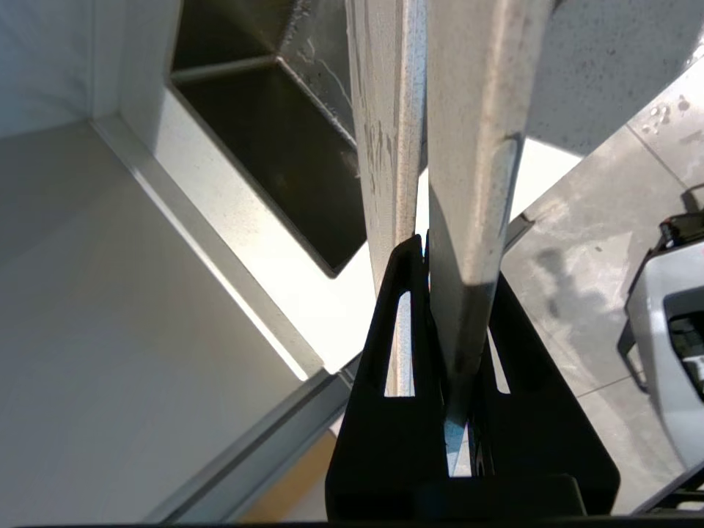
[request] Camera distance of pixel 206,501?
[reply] about 25.9 inches
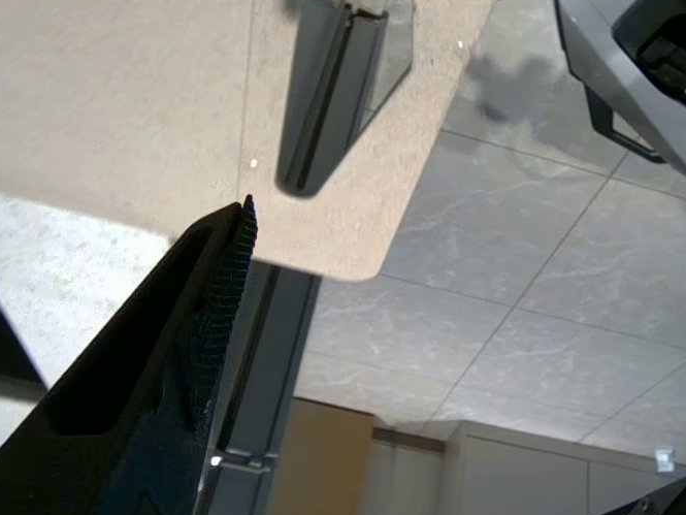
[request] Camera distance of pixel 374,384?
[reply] about 96.0 inches
